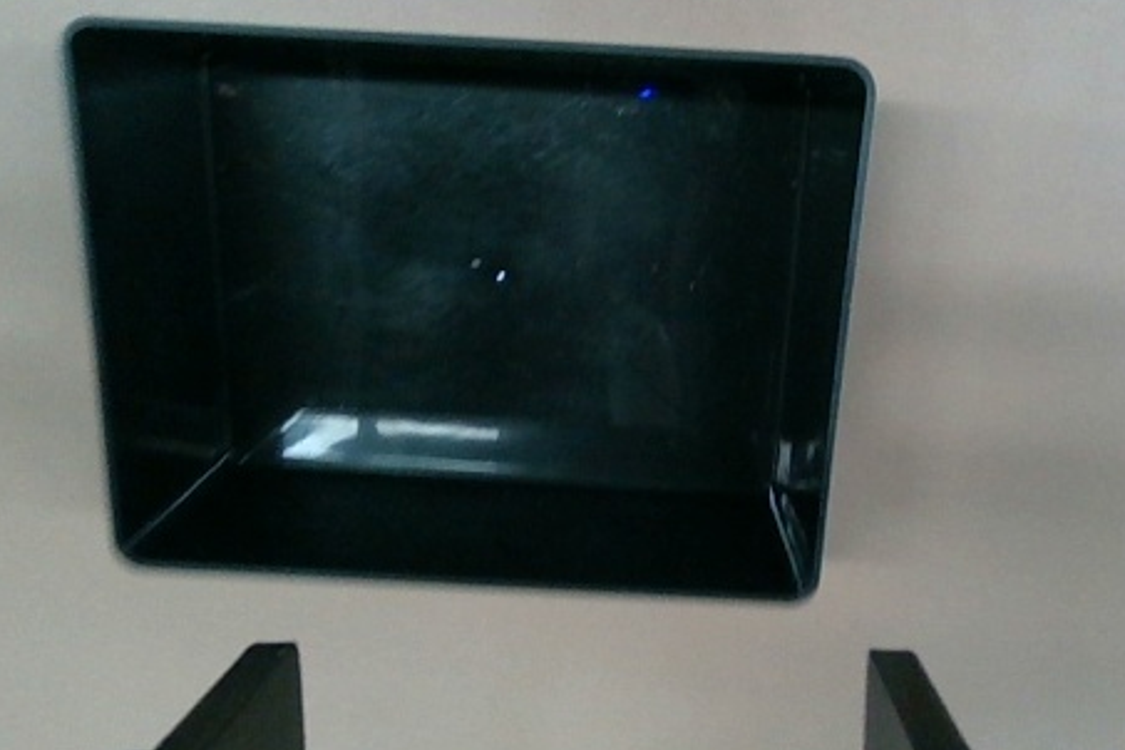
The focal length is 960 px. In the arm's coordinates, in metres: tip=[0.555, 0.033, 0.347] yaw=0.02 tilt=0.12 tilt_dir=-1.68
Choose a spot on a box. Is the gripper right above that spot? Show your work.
Box: pixel (460, 309)
Going straight down, the gripper lands at: (638, 283)
Error right in the picture ≈ -0.093 m
Error up in the picture ≈ -0.013 m
Picture right, in the arm's axes = (cos(yaw), sin(yaw)) = (cos(0.02), sin(0.02)) = (1.000, 0.020)
Picture up, in the arm's axes = (-sin(yaw), cos(yaw)) = (-0.020, 1.000)
Move = error right × picture right + error up × picture up = -0.093 × (1.000, 0.020) + (-0.013) × (-0.020, 1.000) = (-0.093, -0.015) m
Target = tip + move = (0.555, 0.033) + (-0.093, -0.015) = (0.462, 0.018) m
Length of the move = √((-0.093)² + (-0.015)²) = 0.094 m
Lined up (within 0.02 m)? 0.094 ≥ 0.02, so no
